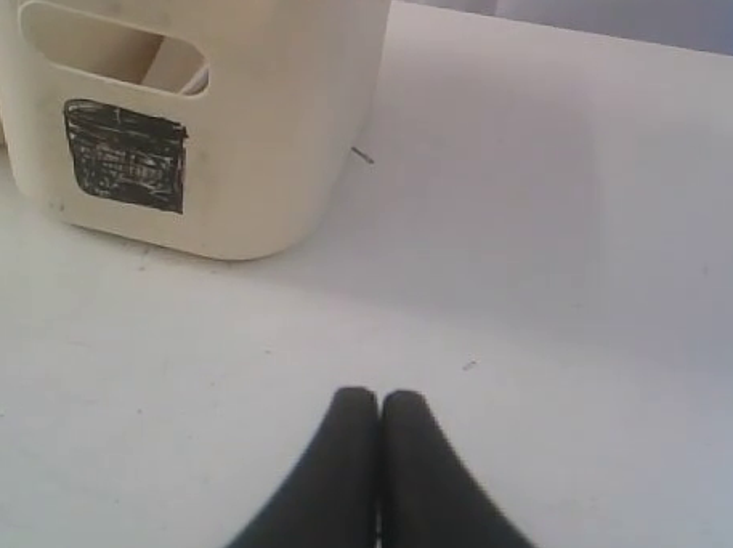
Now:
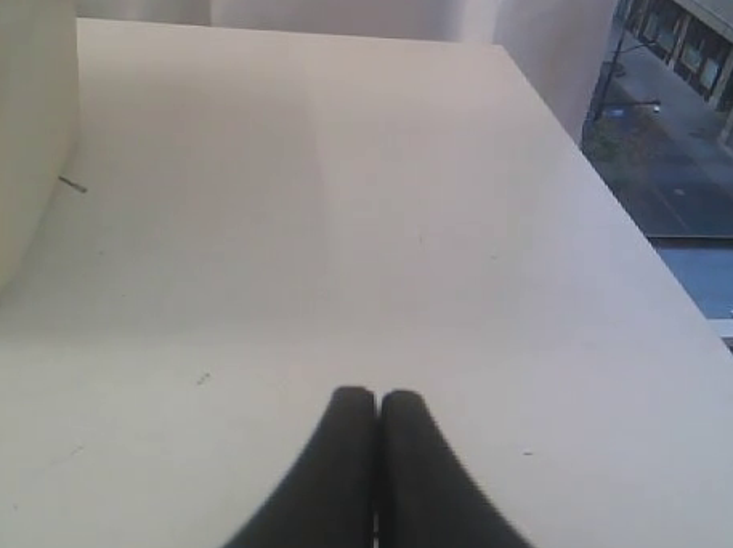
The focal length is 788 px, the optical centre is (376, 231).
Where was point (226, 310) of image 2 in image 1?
[495, 301]
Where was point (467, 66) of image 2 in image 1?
out of view
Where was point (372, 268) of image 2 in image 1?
[647, 288]
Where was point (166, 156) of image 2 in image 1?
[447, 141]
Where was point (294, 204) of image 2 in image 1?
[569, 207]
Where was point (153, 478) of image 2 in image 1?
hidden
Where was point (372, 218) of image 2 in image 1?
[651, 236]
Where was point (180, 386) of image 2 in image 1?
[446, 366]
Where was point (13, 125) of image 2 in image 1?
[338, 95]
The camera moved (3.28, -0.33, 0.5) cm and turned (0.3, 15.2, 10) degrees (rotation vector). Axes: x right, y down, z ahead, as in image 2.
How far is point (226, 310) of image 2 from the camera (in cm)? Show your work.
In image 1: (495, 301)
Lens distortion: small
With the camera's turn undone = (495, 301) rotated by (-0.3, -15.2, -10) degrees = (296, 301)
Shift in x = 296 - 226 = 70 px
Pixels from centre = 296 - 376 = -80 px
Depth = (focal length * move right - pixels from centre * move ahead) / shift = (788 * 3.28 - (-80) * 0.5) / 70 = (2584.64 - (-40)) / 70 = 2624.64 / 70 = 37.5 cm
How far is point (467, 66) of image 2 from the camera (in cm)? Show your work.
In image 1: out of view, so can't triangulate
Estimated depth: about 66.7 cm
